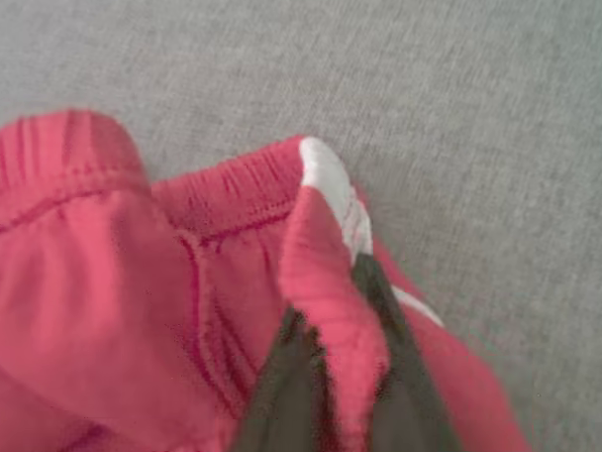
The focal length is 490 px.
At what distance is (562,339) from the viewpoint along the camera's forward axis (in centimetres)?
9.8

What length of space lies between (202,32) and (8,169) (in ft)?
0.24

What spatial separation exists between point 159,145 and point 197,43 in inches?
1.40

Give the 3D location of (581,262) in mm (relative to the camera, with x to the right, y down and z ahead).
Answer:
(62, 8, 102)

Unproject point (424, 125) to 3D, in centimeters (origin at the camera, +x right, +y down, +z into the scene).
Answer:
(3.1, -2.6, 12.1)

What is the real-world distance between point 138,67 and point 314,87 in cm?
6.0

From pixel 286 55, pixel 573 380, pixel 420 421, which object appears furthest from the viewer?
pixel 286 55

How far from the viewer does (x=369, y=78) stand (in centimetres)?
13.0

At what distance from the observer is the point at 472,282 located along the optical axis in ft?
0.35

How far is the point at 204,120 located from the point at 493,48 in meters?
0.08

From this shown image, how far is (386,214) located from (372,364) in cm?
5.1

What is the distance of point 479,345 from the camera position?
10.2 centimetres

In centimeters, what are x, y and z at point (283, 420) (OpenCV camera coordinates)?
(-0.2, 2.7, 6.7)

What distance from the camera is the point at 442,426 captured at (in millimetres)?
62

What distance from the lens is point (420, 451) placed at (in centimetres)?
5.9

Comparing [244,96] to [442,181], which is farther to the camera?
[244,96]

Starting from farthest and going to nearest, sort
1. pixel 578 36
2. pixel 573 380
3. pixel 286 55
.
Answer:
pixel 286 55 → pixel 578 36 → pixel 573 380

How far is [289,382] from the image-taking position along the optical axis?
0.237 ft

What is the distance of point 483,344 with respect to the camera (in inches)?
4.00

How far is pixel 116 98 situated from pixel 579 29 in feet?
0.44

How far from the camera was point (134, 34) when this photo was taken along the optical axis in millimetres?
162

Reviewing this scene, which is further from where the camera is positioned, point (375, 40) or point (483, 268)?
point (375, 40)

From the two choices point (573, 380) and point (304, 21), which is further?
point (304, 21)
